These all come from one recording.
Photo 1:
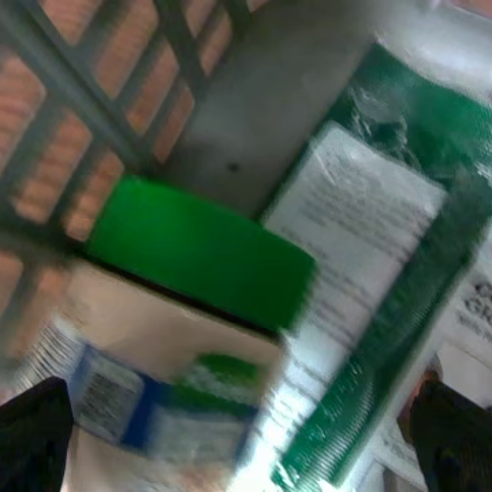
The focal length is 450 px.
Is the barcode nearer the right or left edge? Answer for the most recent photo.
left
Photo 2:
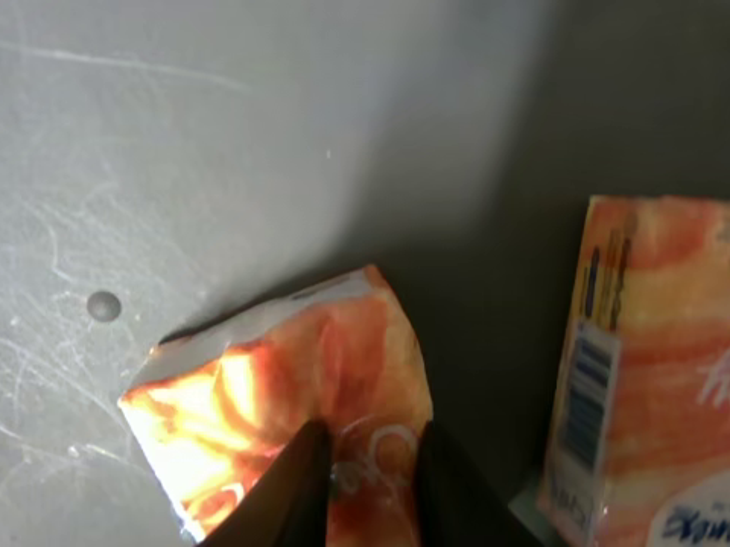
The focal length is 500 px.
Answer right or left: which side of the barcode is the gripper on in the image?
left
